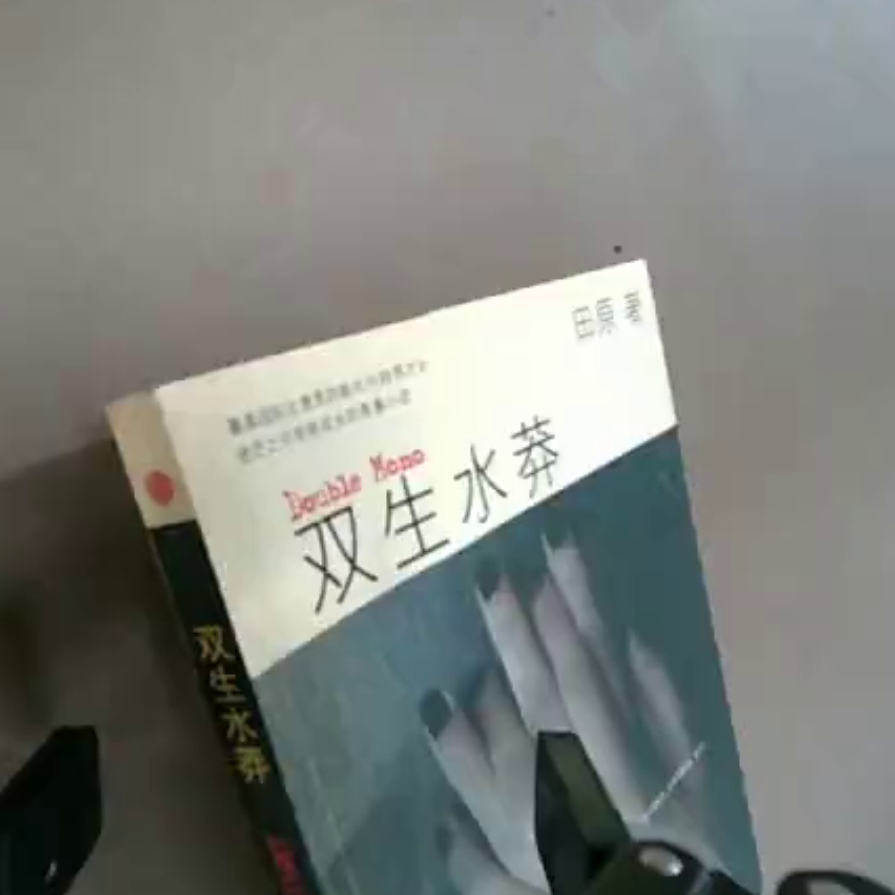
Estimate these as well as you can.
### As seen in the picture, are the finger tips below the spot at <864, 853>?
no

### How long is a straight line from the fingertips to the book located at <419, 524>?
48 millimeters

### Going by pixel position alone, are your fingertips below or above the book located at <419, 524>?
below

